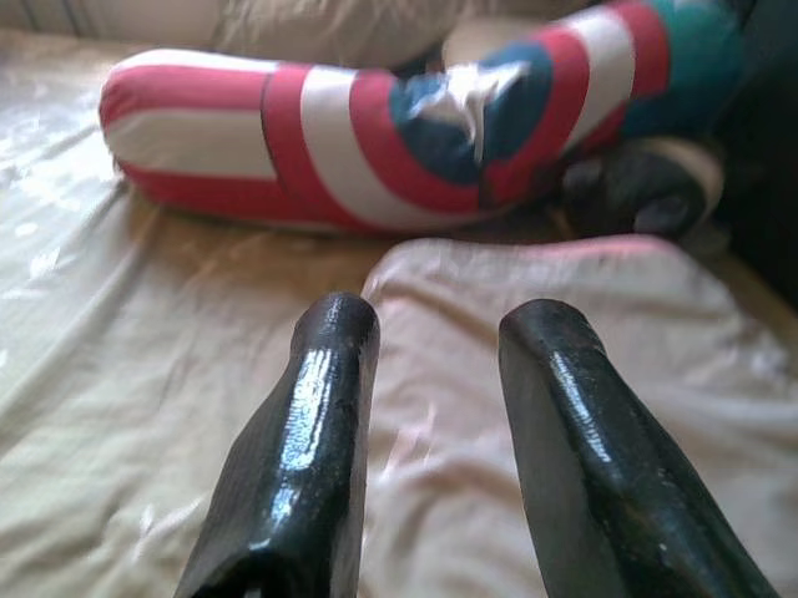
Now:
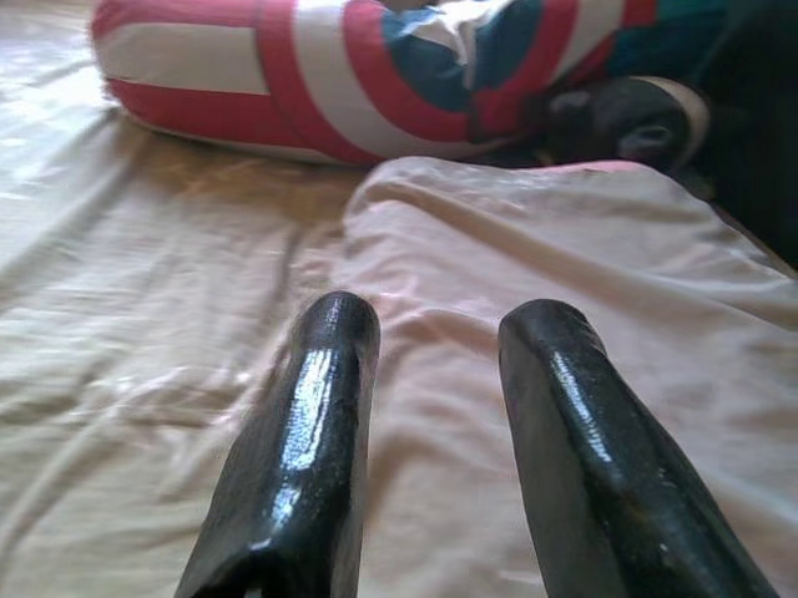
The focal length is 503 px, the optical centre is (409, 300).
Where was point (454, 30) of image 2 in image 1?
[463, 106]
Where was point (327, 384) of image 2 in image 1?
on the gripper
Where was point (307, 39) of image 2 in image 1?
[315, 122]
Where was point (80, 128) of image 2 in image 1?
[92, 207]
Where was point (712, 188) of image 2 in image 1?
[728, 240]
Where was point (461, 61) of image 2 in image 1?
[471, 135]
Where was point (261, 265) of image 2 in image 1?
[277, 361]
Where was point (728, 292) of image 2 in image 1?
[753, 417]
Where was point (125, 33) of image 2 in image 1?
[133, 119]
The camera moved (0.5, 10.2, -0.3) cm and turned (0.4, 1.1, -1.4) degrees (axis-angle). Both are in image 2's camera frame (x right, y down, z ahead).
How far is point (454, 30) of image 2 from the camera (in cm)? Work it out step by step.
Match in image 1: (463, 106)
Lens distortion: small
Without the rotation = (463, 106) rotated by (-0.4, -1.1, 1.4) degrees = (458, 112)
Parallax in y = 112 - 30 = 82 px
Pixels from centre = 112 - 300 = -188 px
Depth = (focal length · move down - pixels from centre · move ahead) / parallax = (503 · 10.2 - (-188) · (-0.3)) / 82 = (5130.6 - 56.4) / 82 = 5074.2 / 82 = 61.9 cm
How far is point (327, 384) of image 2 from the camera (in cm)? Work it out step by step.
Match in image 1: it moves with the camera, so can't triangulate
Depth by eye ≈ 6.8 cm
